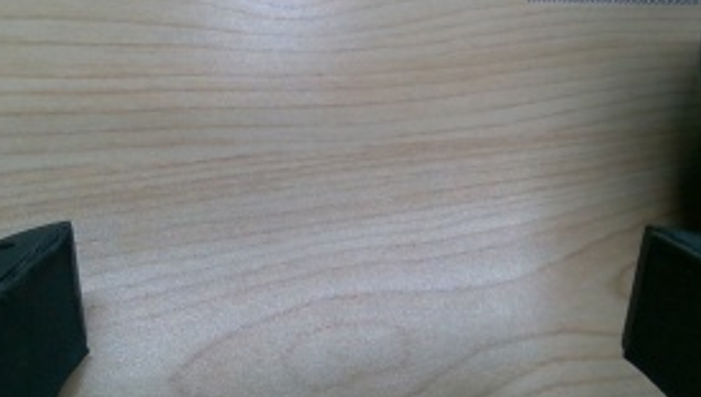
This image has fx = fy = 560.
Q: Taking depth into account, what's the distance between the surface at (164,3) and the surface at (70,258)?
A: Approximately 8.7 cm
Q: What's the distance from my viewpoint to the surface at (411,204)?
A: Approximately 12.7 cm
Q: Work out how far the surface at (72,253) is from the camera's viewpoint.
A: Approximately 7.8 cm
